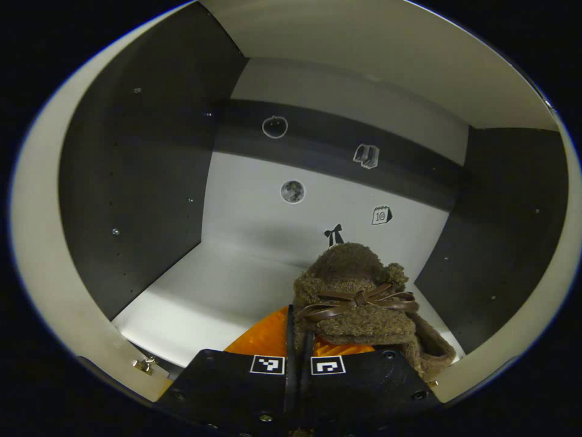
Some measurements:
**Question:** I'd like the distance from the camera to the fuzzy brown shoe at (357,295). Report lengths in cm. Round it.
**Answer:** approx. 12 centimetres

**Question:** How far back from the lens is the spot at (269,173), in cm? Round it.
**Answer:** approx. 31 centimetres

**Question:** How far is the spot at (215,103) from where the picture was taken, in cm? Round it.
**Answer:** approx. 22 centimetres

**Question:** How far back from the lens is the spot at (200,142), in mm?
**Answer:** approx. 239 millimetres

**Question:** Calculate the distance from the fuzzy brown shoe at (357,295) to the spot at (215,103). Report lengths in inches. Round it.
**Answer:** approx. 12 inches

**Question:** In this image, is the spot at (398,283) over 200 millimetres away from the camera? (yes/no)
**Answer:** no

